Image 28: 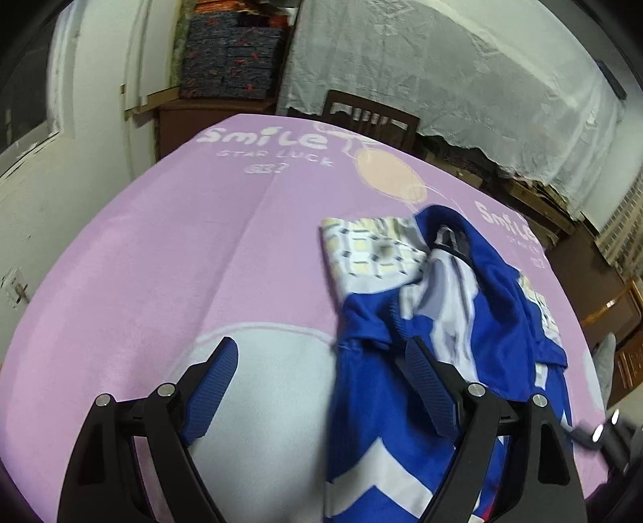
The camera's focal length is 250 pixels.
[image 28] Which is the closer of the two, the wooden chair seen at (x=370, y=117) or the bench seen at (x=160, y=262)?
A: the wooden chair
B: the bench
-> B
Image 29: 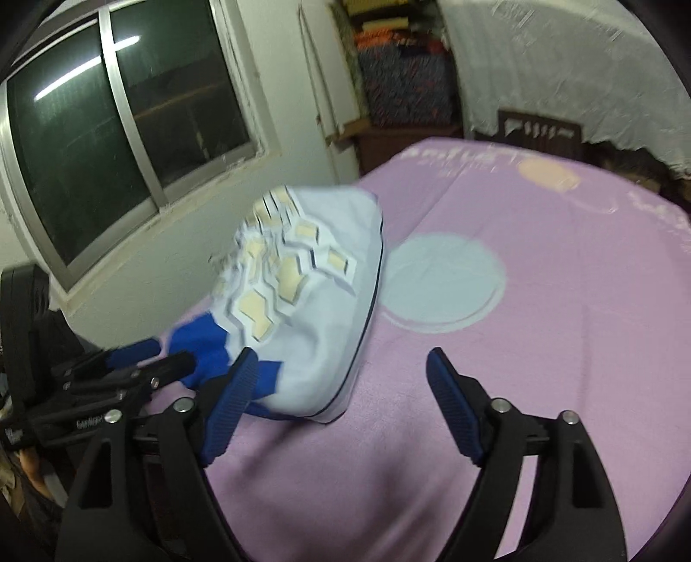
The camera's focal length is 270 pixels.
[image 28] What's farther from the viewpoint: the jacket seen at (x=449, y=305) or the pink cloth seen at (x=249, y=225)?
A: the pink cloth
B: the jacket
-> A
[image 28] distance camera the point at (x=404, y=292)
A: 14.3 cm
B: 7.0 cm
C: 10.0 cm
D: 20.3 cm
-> D
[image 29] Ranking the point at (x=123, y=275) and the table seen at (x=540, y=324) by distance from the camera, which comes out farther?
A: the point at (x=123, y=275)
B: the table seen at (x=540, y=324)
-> A
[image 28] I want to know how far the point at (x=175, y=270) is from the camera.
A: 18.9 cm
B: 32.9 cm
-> A
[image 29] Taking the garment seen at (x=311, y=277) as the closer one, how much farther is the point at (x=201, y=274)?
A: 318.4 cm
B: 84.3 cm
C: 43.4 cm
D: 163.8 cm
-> B
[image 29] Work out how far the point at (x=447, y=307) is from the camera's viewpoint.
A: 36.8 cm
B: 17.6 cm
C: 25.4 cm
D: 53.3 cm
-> C
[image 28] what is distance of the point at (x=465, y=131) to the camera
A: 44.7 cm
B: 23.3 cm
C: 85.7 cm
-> C
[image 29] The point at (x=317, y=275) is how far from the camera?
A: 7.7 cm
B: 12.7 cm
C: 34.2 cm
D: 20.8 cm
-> D
